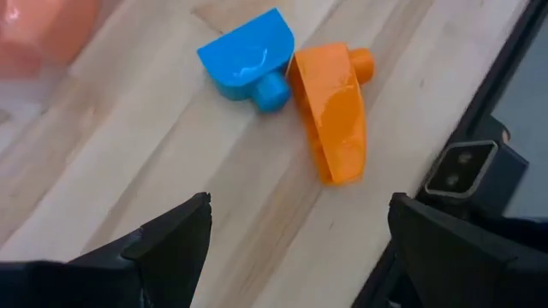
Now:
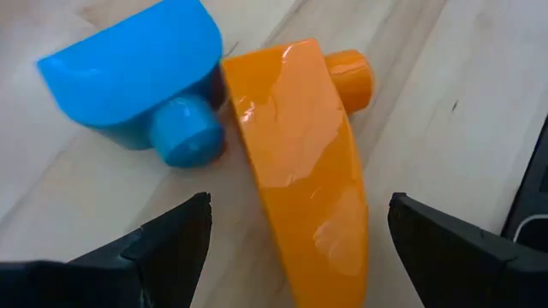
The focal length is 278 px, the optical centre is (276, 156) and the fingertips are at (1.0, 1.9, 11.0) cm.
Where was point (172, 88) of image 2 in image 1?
[267, 67]
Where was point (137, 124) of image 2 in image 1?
[248, 87]
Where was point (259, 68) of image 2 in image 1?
[314, 59]
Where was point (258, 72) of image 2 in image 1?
[313, 61]
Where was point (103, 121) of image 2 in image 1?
[232, 84]
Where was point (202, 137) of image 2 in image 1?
[280, 96]
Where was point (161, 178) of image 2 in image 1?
[250, 119]
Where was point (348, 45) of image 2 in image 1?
[361, 39]
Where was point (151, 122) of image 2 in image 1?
[255, 86]
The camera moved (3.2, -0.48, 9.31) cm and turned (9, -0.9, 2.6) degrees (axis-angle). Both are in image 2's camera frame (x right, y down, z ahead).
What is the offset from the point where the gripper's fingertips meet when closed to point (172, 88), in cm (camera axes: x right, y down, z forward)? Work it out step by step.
Match in image 1: (267, 67)
Lens distortion: small
Without the rotation = (267, 67) rotated by (-9, 0.9, -2.6) degrees = (269, 114)
Shift in x = 269 − 172 = 97 px
Pixels from centre = 269 − 276 = -7 px
Depth = (focal length × move right − pixels from centre × move ahead) ÷ shift = (278 × 3.2 − (-7) × 9.31) ÷ 97 = (889.6 − (-65.17)) ÷ 97 = 954.77 ÷ 97 = 9.8 cm
Right of the camera = (x − centre x) × depth ÷ focal length = (172 − 276) × 9.8 ÷ 278 = -3.7 cm
Down from the camera = (y − centre y) × depth ÷ focal length = (88 − 156) × 9.8 ÷ 278 = -2.4 cm
From the fingertips = (right, down, depth) − fingertips = (-3.7, -2.4, 9.8) − (1.0, 1.9, 11.0) = (-4.7, -4.3, -1.2) cm
Would closing now pinch that exact spot? no
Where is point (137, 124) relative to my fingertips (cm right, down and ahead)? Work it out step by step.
Match in image 1: (248, 87)
Lens distortion: small
Without the rotation = (248, 87) rotated by (-9, 0.9, -2.6) degrees = (251, 133)
Shift in x = 251 − 137 = 114 px
Pixels from centre = 251 − 276 = -25 px
Depth = (focal length × move right − pixels from centre × move ahead) ÷ shift = (278 × 3.2 − (-25) × 9.31) ÷ 114 = (889.6 − (-232.75)) ÷ 114 = 1122.35 ÷ 114 = 9.8 cm
Right of the camera = (x − centre x) × depth ÷ focal length = (137 − 276) × 9.8 ÷ 278 = -4.9 cm
Down from the camera = (y − centre y) × depth ÷ focal length = (124 − 156) × 9.8 ÷ 278 = -1.1 cm
From the fingertips = (right, down, depth) − fingertips = (-4.9, -1.1, 9.8) − (1.0, 1.9, 11.0) = (-5.9, -3.0, -1.2) cm
Would closing now pinch that exact spot? no
